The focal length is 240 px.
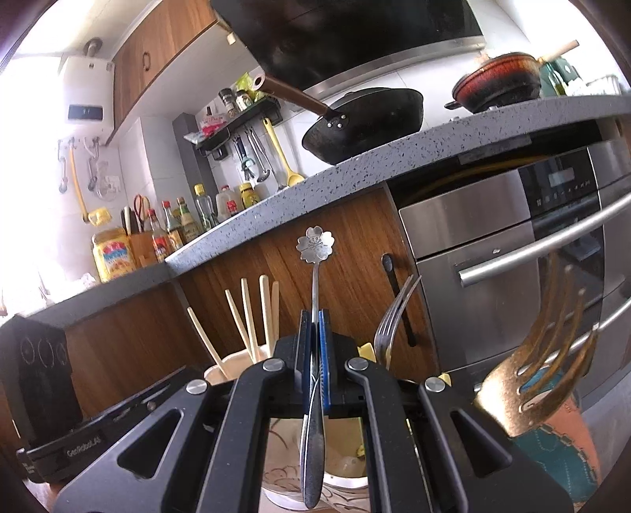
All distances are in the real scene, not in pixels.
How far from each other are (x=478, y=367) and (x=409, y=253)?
0.824ft

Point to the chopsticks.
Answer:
(250, 318)

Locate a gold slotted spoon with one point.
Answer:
(544, 355)

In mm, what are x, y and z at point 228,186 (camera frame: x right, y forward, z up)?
(-373, 1004, 319)

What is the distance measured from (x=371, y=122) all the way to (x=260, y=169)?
0.568 metres

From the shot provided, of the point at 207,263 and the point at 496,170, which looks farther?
the point at 207,263

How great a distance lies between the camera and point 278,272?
1.290ft

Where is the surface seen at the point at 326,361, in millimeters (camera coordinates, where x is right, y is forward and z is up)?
(5, 83, -37)

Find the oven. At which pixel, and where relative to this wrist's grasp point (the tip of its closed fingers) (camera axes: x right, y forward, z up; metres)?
[513,257], offset (0.255, 0.101, 0.038)

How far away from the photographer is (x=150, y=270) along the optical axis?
0.412 meters

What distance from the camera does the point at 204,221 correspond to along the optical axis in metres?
0.793

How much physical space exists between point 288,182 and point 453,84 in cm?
78.4

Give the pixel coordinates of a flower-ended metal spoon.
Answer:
(314, 253)

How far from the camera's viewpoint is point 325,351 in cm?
8.8

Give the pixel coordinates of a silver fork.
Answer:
(391, 320)

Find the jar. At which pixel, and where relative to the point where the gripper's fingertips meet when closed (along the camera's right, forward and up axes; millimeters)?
[221, 373], offset (-76, 45, -58)

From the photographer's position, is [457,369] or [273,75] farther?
[273,75]

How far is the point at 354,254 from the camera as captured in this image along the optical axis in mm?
344

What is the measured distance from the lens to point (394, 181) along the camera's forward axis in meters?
0.322

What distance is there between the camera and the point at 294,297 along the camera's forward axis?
395 mm

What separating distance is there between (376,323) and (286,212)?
216 millimetres

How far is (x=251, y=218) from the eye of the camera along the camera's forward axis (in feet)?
1.159
